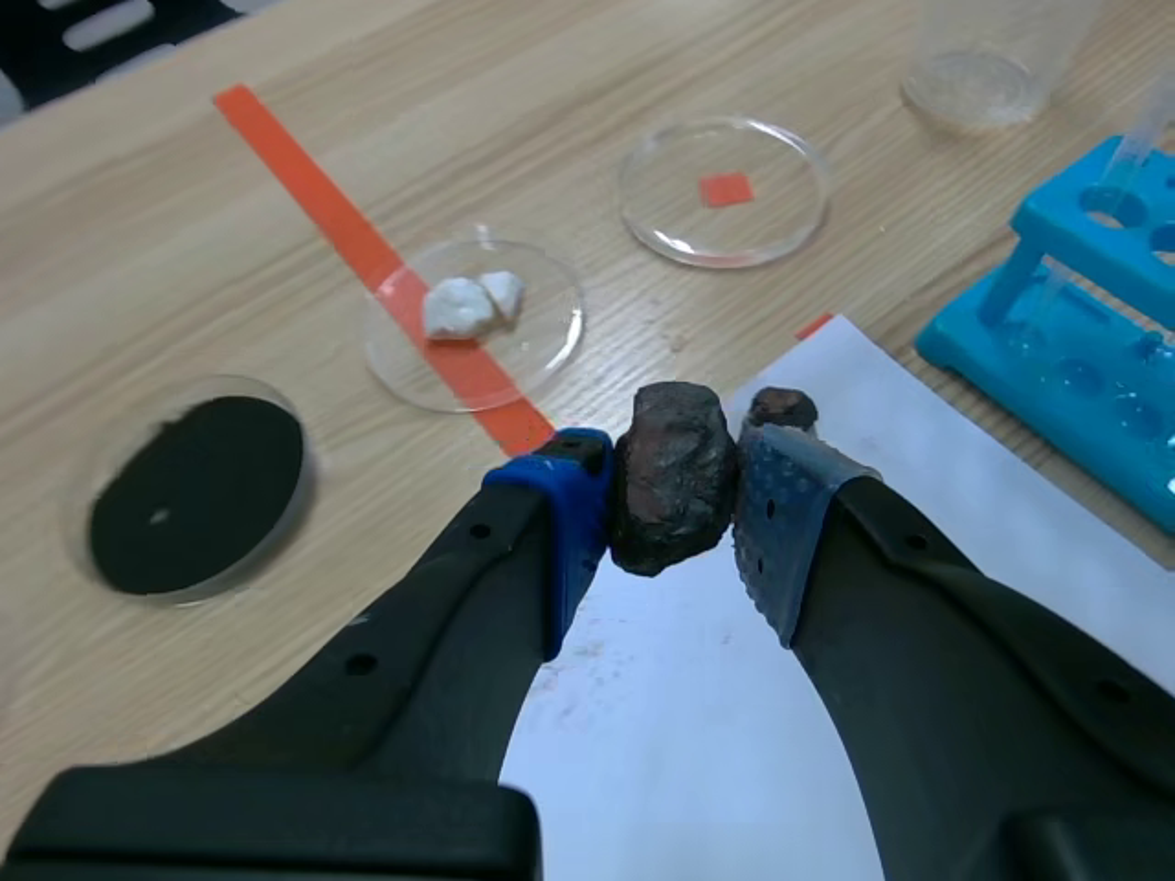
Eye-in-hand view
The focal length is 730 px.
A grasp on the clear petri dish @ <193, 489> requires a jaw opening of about 9 cm.
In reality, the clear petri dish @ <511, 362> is 9 cm wide.
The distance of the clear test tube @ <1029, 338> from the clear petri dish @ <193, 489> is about 31 cm.
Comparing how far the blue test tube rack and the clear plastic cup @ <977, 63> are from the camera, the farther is the clear plastic cup.
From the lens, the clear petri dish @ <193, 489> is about 26 cm away.
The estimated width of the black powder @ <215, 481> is 8 cm.
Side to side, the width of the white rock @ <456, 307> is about 3 cm.
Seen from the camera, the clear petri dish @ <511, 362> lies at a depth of 28 cm.
